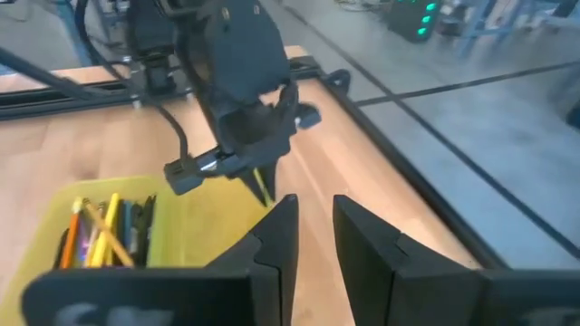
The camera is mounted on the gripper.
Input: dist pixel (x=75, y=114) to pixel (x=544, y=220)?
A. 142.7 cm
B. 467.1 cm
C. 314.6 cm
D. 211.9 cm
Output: D. 211.9 cm
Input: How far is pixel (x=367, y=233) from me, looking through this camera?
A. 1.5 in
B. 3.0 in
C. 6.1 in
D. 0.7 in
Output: B. 3.0 in
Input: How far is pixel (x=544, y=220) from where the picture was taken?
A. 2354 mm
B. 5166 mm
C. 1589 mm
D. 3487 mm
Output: C. 1589 mm
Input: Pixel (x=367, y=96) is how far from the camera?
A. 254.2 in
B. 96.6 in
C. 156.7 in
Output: B. 96.6 in
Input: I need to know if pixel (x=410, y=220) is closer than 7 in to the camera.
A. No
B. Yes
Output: A. No
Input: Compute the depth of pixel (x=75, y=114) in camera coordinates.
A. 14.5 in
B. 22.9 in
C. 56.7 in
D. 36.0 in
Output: B. 22.9 in
